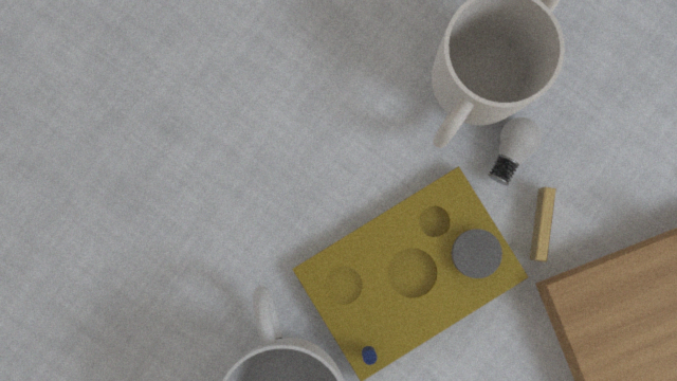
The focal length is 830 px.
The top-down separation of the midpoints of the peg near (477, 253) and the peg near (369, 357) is 0.104 metres.
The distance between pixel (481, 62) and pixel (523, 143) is 0.072 metres.
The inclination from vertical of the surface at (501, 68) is 90°.
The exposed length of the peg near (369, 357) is 0.026 metres.
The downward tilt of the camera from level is 86°.
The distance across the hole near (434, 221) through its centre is 0.022 metres.
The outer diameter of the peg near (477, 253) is 0.035 metres.
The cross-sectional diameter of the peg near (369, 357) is 0.010 metres.
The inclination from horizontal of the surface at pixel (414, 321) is 0°.
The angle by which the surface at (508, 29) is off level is 88°.
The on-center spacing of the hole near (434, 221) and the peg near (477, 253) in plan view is 0.037 metres.
